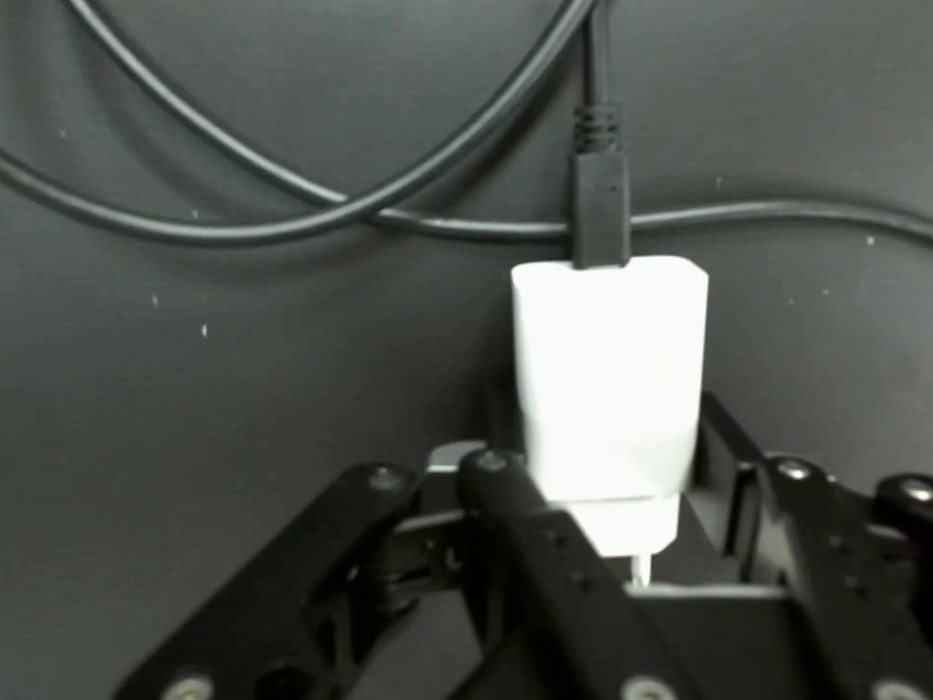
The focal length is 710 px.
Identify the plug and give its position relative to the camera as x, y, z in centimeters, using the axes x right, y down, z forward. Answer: (2.8, 0.6, 14.7)
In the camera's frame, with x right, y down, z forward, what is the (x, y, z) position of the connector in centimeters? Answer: (2.5, -2.9, 14.4)
